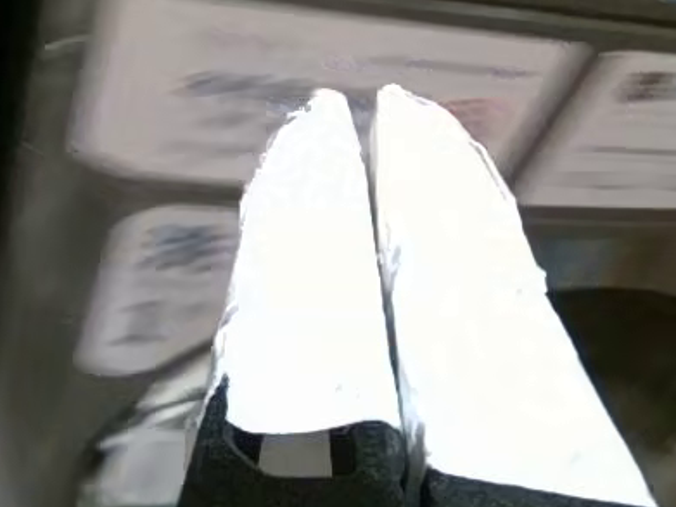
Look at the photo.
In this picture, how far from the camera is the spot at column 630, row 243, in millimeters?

The spot at column 630, row 243 sits about 613 millimeters away.

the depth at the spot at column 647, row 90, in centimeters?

That's 49.4 centimeters.

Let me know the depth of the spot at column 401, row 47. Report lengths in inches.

The camera is 17.4 inches from the spot at column 401, row 47.

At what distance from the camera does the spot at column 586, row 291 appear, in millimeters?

Roughly 669 millimeters.

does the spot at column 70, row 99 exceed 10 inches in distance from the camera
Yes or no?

yes

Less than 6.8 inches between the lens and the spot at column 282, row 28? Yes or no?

no

